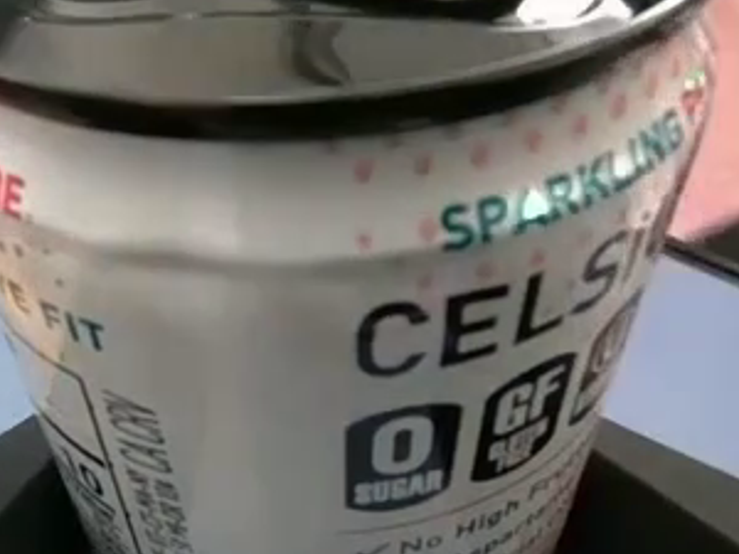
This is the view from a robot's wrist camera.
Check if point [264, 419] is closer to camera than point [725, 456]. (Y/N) Y.
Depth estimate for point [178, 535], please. 6.5 cm.
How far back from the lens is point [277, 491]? 5.9 cm.
